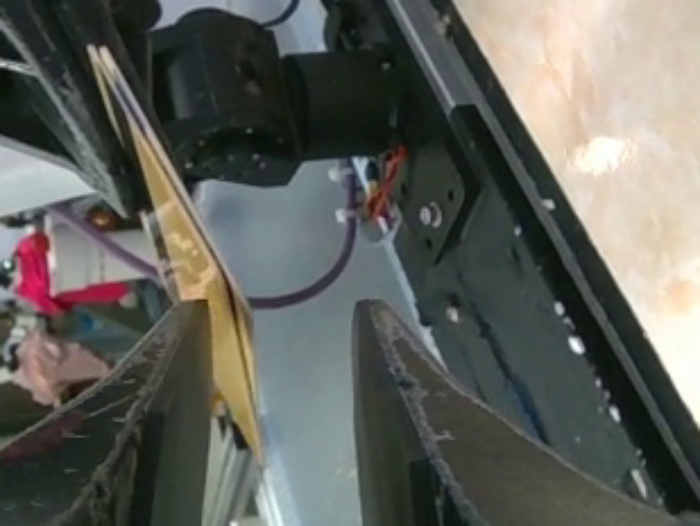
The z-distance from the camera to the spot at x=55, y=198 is 0.522 meters.
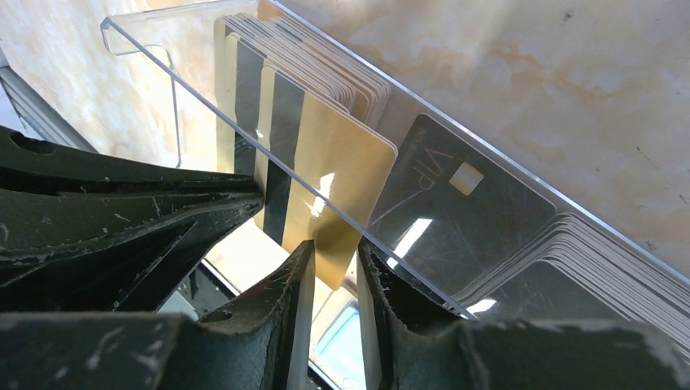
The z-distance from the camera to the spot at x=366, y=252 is 0.125 meters.
